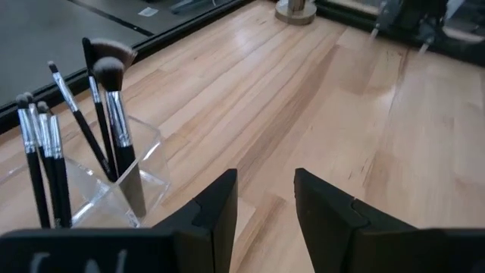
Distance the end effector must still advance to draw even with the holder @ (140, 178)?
roughly 93 mm
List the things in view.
makeup brushes, clear holder, wooden tabletop, black gripper
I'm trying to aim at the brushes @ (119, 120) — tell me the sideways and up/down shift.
115 mm left / 0 mm up
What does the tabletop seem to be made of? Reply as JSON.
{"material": "wood"}
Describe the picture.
A black gripper is over a light wooden tabletop, with a clear holder of makeup brushes on the left.
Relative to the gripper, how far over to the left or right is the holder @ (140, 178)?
101 mm left
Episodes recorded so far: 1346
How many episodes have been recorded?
1346 episodes
